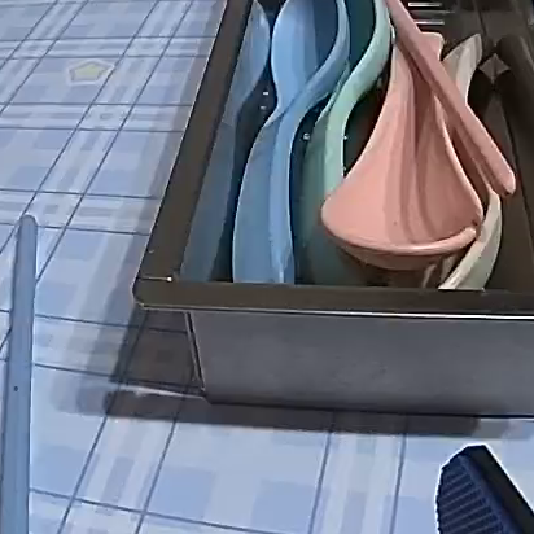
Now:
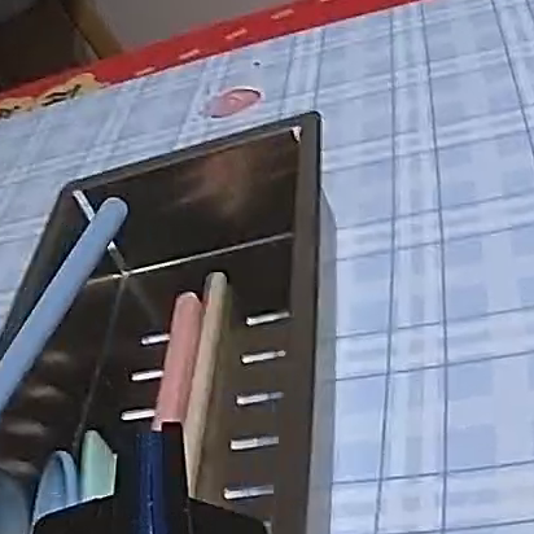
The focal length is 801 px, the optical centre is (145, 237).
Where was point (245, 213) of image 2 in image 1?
out of view
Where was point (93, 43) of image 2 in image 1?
out of view
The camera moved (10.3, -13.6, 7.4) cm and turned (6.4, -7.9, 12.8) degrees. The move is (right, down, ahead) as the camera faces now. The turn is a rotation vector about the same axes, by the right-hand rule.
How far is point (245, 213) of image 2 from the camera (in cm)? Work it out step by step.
Match in image 1: out of view, so can't triangulate
Estimated depth ≈ 27.7 cm
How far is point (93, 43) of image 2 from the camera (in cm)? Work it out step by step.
Match in image 1: out of view, so can't triangulate
Estimated depth ≈ 120.4 cm
